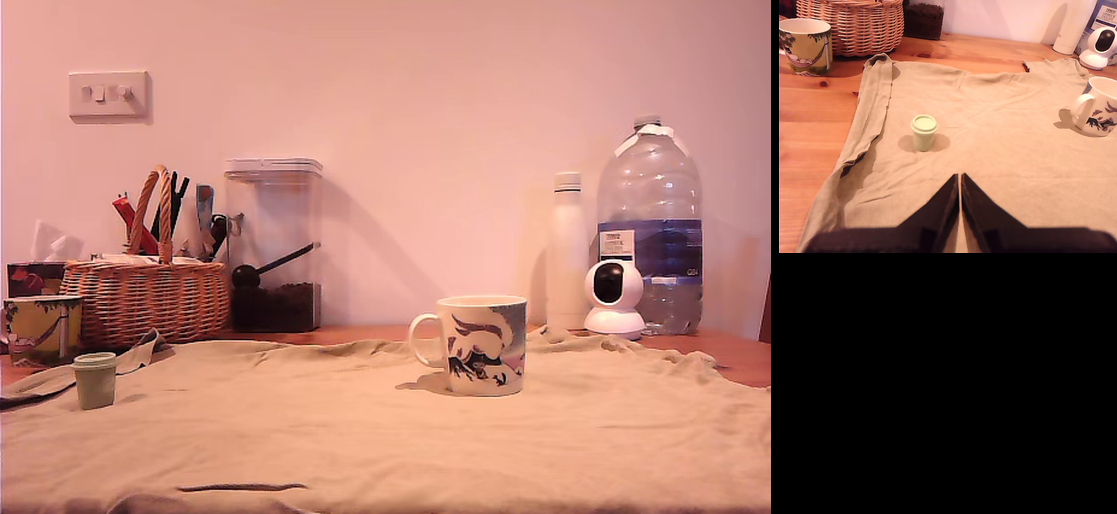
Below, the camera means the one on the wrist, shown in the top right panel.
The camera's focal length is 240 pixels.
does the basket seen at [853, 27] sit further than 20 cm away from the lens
yes

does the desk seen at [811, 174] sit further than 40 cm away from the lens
no

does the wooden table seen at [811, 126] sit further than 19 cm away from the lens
yes

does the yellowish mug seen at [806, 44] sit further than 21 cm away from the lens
yes

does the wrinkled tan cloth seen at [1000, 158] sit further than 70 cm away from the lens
no

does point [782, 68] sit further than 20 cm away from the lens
yes

